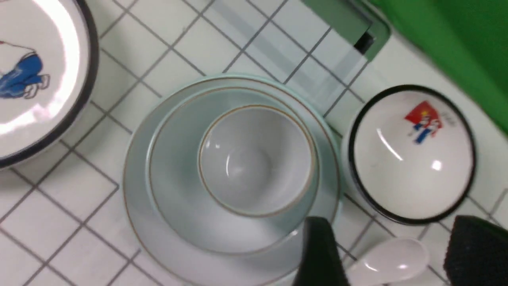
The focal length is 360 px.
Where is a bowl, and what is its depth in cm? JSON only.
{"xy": [256, 160], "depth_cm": 30.2}
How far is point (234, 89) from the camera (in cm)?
28.3
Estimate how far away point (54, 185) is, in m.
0.279
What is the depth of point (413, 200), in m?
0.288
